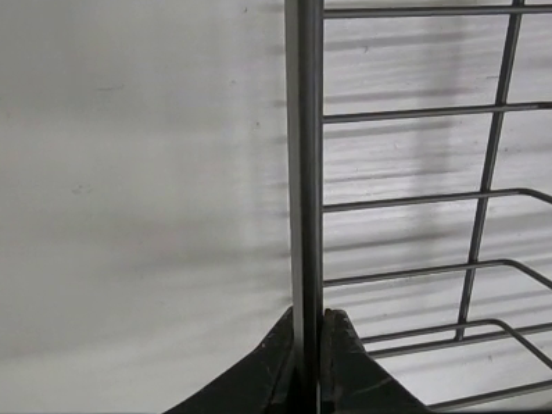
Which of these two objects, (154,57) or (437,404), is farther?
(437,404)

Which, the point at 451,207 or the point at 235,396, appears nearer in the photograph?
the point at 235,396

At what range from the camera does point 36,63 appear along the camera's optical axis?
0.557 ft

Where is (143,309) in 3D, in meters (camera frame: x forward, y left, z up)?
(0.218, 0.052, -0.040)

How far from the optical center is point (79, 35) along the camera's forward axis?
0.168 m

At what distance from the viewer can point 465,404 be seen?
27.9 cm

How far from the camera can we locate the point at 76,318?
0.215m

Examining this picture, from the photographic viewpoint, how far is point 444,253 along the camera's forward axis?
0.749 feet

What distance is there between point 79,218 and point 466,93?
0.143 metres

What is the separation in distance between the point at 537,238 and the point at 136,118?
0.174 m

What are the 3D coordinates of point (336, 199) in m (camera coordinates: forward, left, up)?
(0.207, -0.023, 0.003)

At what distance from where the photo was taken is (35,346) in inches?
8.61

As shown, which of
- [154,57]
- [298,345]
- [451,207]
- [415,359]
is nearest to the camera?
[298,345]

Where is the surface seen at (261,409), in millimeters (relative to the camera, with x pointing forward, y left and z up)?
(78, 2, -30)

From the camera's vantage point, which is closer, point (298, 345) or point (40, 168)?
point (298, 345)

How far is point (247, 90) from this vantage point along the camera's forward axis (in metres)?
0.182

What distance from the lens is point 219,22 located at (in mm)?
171

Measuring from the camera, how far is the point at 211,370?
239 mm

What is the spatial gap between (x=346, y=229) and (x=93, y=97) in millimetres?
101

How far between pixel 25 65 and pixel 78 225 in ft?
0.179

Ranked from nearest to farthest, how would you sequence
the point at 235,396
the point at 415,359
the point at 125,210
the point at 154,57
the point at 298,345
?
the point at 235,396 → the point at 298,345 → the point at 154,57 → the point at 125,210 → the point at 415,359

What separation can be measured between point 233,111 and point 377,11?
5.6cm

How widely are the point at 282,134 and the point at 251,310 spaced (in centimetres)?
7.8
